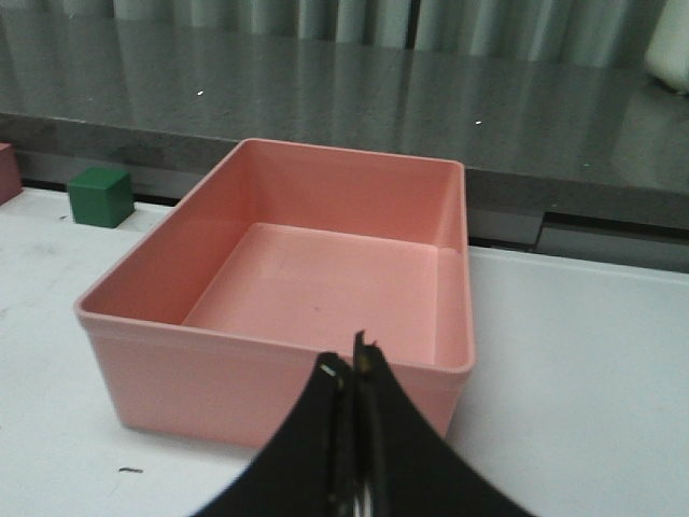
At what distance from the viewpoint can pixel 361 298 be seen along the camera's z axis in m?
0.50

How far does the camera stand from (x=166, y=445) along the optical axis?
0.36 m

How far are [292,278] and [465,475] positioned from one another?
1.514 ft

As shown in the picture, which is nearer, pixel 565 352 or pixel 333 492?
pixel 333 492

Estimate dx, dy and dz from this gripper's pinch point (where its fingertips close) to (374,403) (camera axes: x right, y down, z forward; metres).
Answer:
(0.002, -0.006, -0.028)

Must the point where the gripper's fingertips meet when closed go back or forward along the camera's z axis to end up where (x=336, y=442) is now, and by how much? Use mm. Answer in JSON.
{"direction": "back", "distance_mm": 37}

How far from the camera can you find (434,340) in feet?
1.51

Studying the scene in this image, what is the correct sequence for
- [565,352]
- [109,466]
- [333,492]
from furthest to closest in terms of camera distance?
[565,352]
[109,466]
[333,492]

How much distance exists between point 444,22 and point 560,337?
2.696 ft

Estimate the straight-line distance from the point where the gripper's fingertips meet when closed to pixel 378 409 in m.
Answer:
0.03

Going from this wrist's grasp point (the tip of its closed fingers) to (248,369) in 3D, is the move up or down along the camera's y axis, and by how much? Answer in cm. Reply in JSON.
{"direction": "down", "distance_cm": 4.1}

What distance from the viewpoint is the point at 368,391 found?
0.303 ft

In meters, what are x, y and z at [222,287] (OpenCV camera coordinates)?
(-0.113, 0.039, 0.506)

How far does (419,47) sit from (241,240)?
725 millimetres

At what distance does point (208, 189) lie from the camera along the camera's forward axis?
486mm

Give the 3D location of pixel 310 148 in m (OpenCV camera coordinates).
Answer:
(-0.033, -0.104, 0.563)

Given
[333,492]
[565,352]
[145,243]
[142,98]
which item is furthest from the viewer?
[142,98]

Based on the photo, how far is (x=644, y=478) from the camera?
35.4 centimetres

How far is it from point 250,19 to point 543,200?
2.769ft

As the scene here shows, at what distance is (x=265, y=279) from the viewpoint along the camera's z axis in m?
0.52

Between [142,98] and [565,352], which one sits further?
[142,98]

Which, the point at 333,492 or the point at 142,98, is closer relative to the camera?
the point at 333,492

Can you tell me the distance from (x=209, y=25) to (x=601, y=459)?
43.97 inches

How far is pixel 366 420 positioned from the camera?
85 mm

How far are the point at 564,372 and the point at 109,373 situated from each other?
0.35m

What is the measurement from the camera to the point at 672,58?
2.745 feet

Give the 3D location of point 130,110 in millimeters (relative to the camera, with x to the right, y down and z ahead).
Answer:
(-258, -166, 654)
